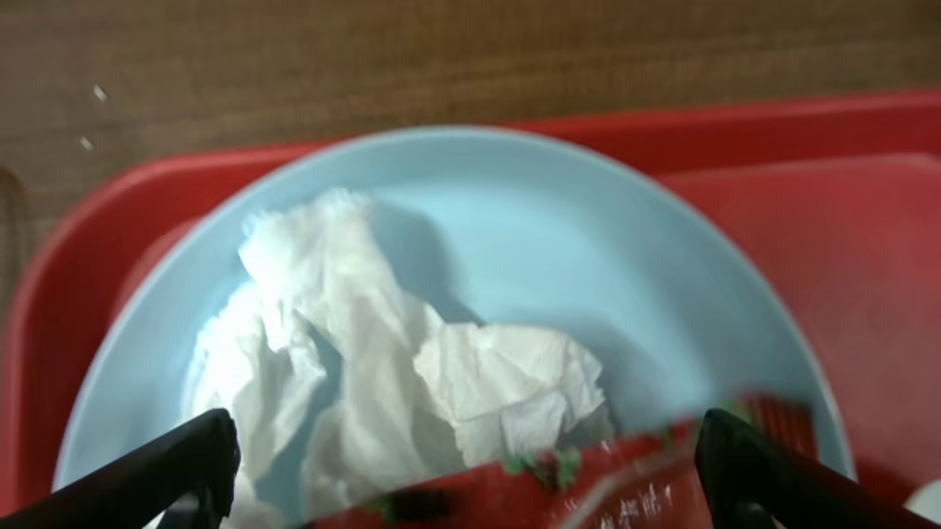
(1) To group a napkin with the red tray @ <809, 174>, which side of the photo, right or left, should it be placed on? Format: JSON
Solution: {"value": "right"}
(2) Would pulling the red tray @ <809, 174> to the right bring it closer to the centre of the photo? Format: JSON
Solution: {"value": "no"}
